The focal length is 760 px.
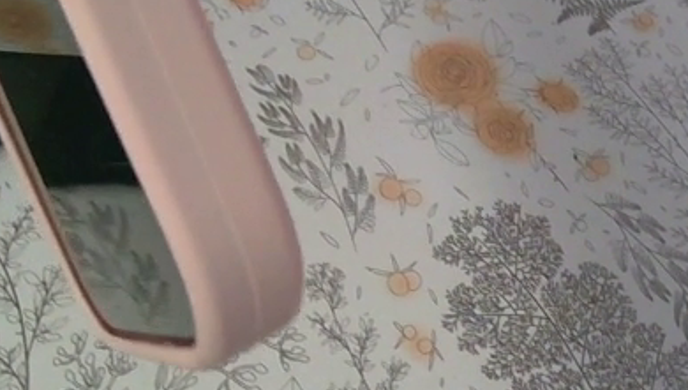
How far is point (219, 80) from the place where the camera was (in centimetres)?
7.1

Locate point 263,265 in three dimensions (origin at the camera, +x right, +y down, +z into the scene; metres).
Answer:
(-0.007, 0.006, 0.073)

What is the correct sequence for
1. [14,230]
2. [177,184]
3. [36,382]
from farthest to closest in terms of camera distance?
[14,230], [36,382], [177,184]

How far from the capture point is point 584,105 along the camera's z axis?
38.9 centimetres

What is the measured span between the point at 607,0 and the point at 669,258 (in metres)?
0.16

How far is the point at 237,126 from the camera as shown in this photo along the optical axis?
0.235 feet

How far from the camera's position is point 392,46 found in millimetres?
400

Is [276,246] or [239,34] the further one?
[239,34]

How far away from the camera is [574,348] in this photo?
328 millimetres

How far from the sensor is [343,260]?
344mm

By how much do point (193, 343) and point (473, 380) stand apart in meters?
0.26

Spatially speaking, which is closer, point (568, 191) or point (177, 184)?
point (177, 184)

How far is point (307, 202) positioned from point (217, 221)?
286 millimetres

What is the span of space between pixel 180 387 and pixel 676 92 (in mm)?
291

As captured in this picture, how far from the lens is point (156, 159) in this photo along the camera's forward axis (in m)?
0.07

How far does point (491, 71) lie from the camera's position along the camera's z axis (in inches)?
15.58

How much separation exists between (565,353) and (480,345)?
0.04 m

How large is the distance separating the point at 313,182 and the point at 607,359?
156mm

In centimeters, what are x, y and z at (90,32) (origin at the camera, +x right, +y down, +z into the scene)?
(-2.1, -1.4, 6.8)

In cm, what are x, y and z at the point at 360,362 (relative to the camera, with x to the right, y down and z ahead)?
(0.8, 7.0, 32.3)

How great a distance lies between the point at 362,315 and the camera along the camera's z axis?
33.2 cm

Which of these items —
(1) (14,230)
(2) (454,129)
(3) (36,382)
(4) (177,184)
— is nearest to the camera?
(4) (177,184)
